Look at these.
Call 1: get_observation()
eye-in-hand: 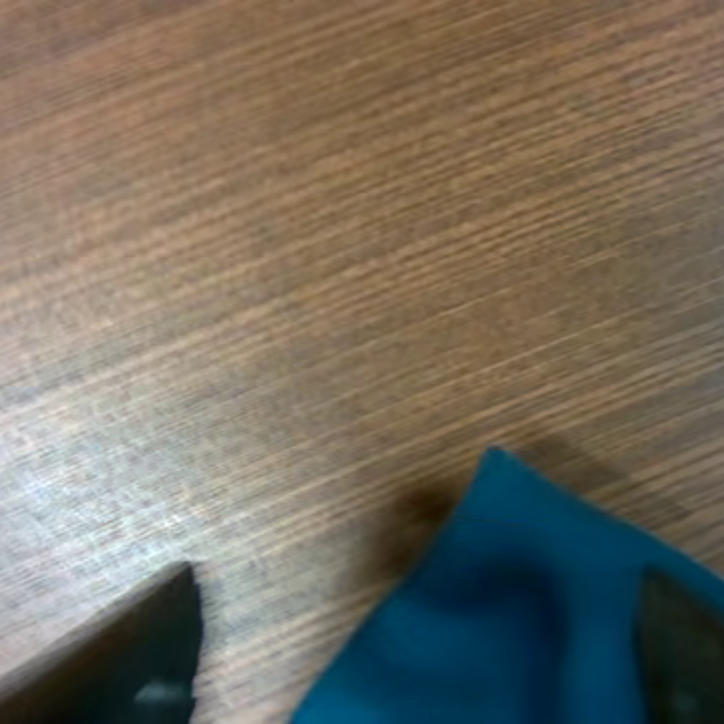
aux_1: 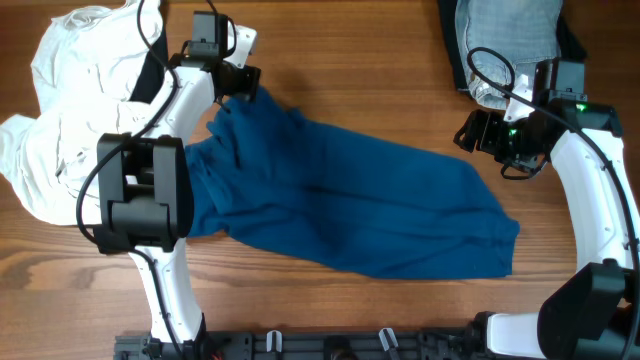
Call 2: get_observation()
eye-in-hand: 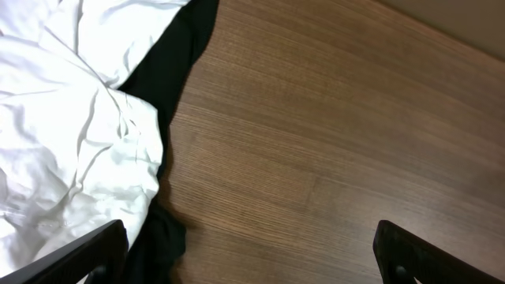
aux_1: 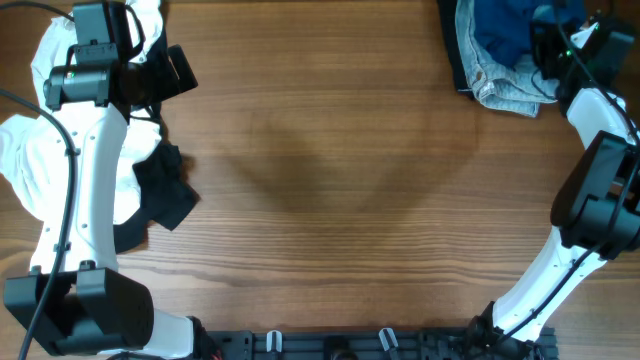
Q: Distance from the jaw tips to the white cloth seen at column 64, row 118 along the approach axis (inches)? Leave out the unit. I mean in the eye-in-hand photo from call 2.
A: 6.6
